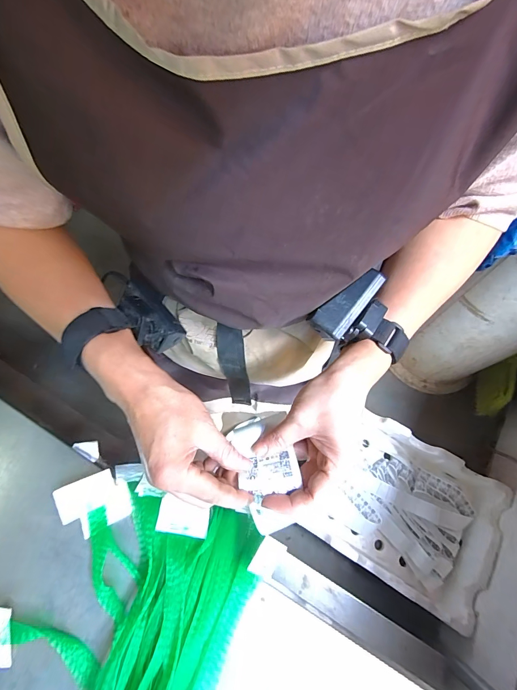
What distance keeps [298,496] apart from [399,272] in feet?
0.71

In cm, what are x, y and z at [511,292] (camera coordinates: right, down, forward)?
(60.4, -12.5, 79.2)

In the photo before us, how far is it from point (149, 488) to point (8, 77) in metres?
0.40

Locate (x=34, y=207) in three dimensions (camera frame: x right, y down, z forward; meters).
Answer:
(-0.179, -0.110, 0.266)

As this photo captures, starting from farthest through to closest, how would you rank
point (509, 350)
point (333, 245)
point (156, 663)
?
point (509, 350) → point (156, 663) → point (333, 245)

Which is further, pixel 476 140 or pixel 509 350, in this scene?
pixel 509 350

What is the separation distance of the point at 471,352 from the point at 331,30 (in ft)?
3.75

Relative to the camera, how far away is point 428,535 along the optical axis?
1083 mm

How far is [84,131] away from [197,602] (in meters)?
0.42

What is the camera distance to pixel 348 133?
17.6cm

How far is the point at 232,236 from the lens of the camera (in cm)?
22.5

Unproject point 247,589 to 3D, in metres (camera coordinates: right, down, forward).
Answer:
(-0.012, 0.268, 0.363)

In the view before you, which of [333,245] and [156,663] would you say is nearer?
[333,245]

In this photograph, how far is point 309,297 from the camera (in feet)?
0.88

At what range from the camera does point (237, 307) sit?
28.3 centimetres

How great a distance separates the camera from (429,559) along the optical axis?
1049mm

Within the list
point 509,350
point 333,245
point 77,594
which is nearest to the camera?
point 333,245

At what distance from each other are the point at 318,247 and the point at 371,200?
43 millimetres

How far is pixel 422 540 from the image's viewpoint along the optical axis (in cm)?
108.3

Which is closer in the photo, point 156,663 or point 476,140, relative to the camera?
point 476,140

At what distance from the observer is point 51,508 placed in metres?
0.40

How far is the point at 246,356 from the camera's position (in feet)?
1.28

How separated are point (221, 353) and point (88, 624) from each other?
0.32 m
